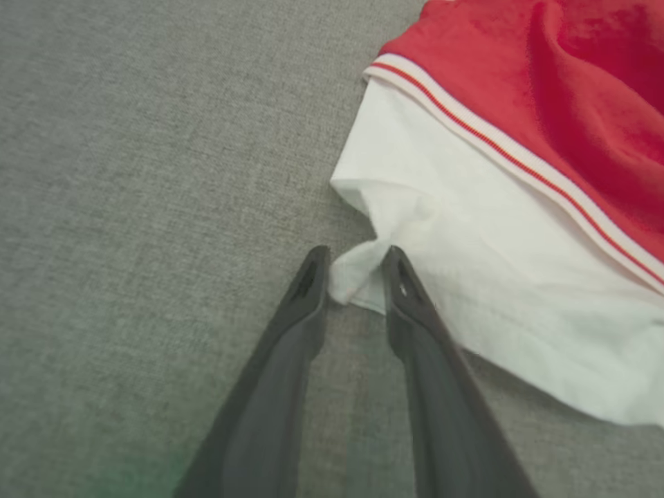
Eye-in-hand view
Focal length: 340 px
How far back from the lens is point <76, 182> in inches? It's roughly 3.8 inches from the lens.
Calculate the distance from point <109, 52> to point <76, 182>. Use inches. Around 2.2 inches.
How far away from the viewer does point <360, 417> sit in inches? 3.5 inches from the camera.
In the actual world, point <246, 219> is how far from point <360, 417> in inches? Approximately 2.5 inches.
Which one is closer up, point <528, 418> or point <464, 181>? I'd say point <528, 418>.
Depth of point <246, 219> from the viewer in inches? 4.0 inches from the camera.
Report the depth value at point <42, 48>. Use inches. Roughly 4.5 inches.
